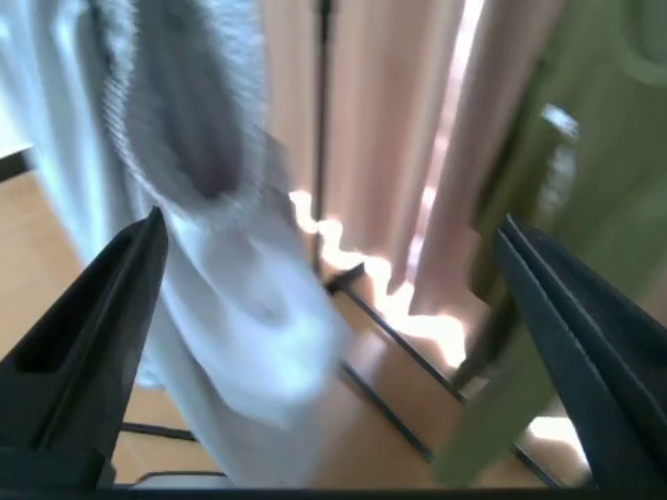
Input: Please compare the surface at (389, 307) and the surface at (514, 468) and say which is nearer to the camera.
(A) the surface at (514, 468)
(B) the surface at (389, 307)
Output: A
Input: Please report the distance between the lens and the surface at (441, 360).
(A) 32.2 centimetres
(B) 59.7 centimetres
(C) 205.8 centimetres
(D) 110.9 centimetres
Output: D
Input: Distance of the surface at (417, 346) from the lens?
(A) 219.2 centimetres
(B) 113.4 centimetres
Output: B
Input: the depth at the surface at (410, 334)?
(A) 242.2 centimetres
(B) 115.3 centimetres
(C) 54.9 centimetres
Output: B
Input: distance camera the surface at (138, 284)
(A) 5.6 centimetres
(B) 12.1 centimetres
Output: B
Input: What's the range from the camera to the surface at (18, 272)?
(A) 252.1 centimetres
(B) 475.6 centimetres
(C) 133.6 centimetres
(D) 70.8 centimetres
Output: C
